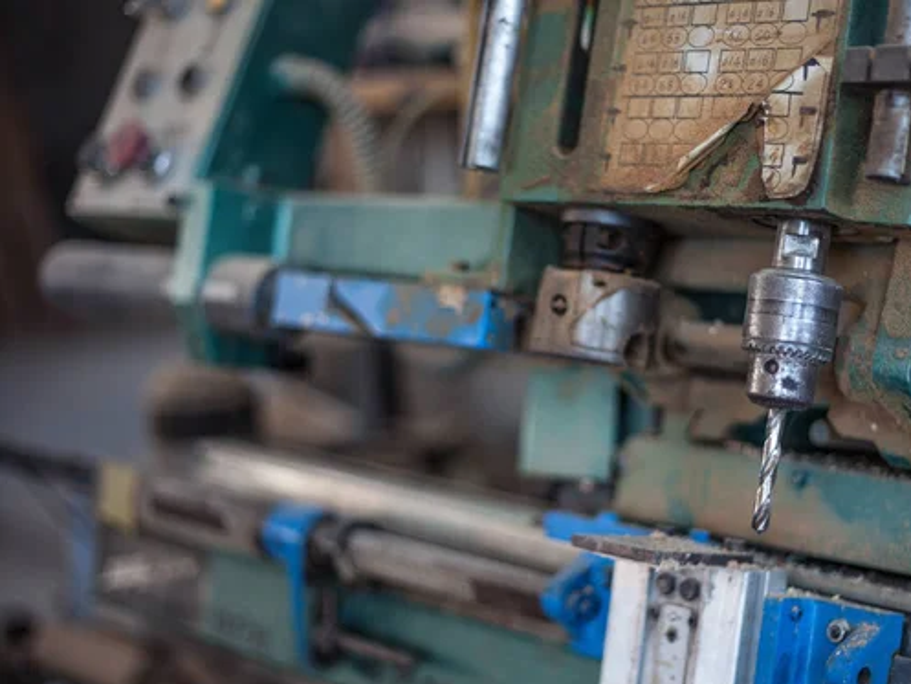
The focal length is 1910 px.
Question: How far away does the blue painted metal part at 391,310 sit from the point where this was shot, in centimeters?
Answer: 102.0cm.

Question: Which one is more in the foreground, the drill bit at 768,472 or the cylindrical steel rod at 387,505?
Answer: The drill bit.

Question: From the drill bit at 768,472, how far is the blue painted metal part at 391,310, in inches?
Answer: 10.5in.

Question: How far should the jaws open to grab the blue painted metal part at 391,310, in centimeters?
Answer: 2.9cm.

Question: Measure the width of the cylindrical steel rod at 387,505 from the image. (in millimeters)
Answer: 31mm.

